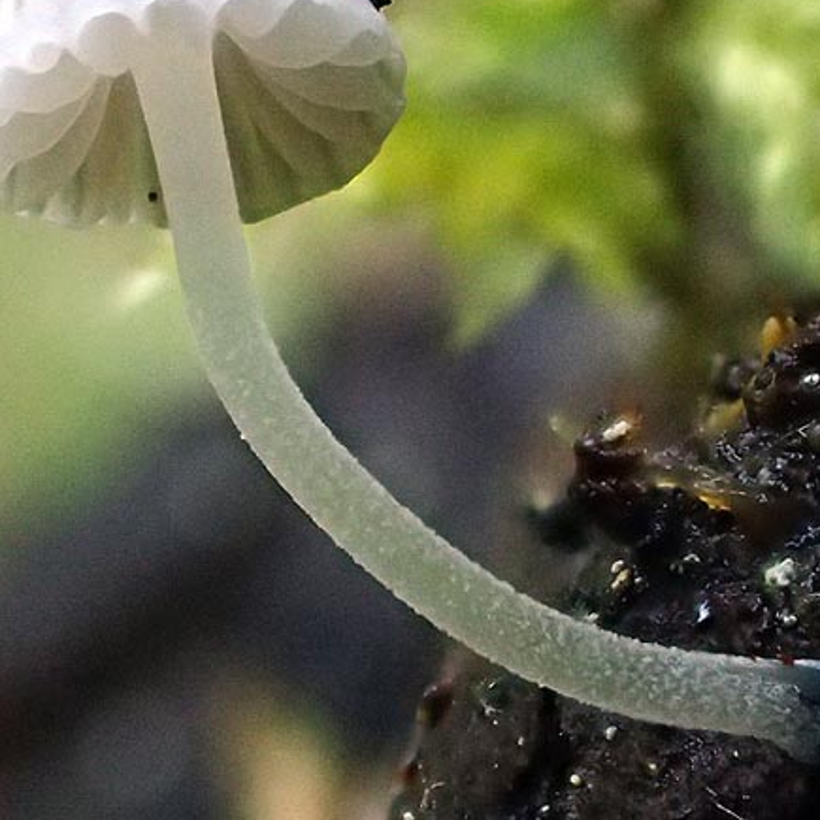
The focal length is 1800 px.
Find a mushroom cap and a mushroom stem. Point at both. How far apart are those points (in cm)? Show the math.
Mushroom cap: pixel (147, 16), depth ≈ 2.4 cm
Mushroom stem: pixel (389, 526), depth ≈ 2.6 cm
Difference in the image plane ≈ 0.8 cm
Depth difference = 2.6 − 2.4 = 0.2 cm
Total distance = √(difference in the image plane² + depth difference²) = √(0.8² + 0.2²) = 0.8 cm
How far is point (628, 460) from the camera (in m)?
0.029
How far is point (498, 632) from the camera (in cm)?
2.6
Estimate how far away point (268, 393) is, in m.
0.026
